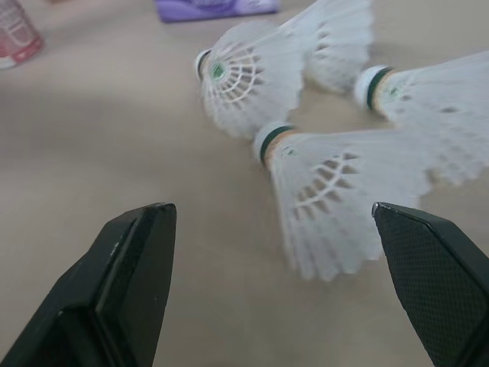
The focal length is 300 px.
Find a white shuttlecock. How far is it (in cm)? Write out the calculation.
Pixel: (250, 73)
Endpoints: (204, 104), (299, 50)
Size in the image = √((299 - 204)² + (104 - 50)²) = 109 px
True size ≈ 6.4 cm
Depth = focal length × true size / size in the image = 300 × 6.4 / 109 = 17.6 cm
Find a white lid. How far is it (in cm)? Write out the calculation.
Pixel: (364, 80)
Endpoints: (357, 102), (376, 66)
Size in the image = √((376 - 357)² + (102 - 66)²) = 41 px
True size ≈ 2.3 cm
Depth = focal length × true size / size in the image = 300 × 2.3 / 41 = 16.8 cm
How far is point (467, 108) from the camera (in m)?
0.14
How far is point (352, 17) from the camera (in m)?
0.20
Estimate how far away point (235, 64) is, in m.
0.18
